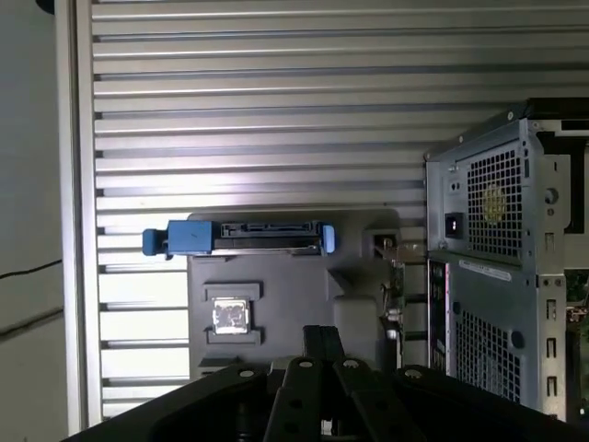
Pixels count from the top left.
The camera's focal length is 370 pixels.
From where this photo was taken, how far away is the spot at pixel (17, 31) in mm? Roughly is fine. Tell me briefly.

Its depth is about 1159mm.

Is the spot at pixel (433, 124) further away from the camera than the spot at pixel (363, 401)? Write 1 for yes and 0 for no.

1

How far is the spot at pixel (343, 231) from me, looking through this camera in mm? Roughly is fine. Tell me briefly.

Somewhere near 368mm.

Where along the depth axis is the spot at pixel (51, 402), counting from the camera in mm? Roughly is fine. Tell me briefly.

Roughly 1177mm.

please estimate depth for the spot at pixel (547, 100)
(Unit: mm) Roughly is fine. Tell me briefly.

About 207mm.

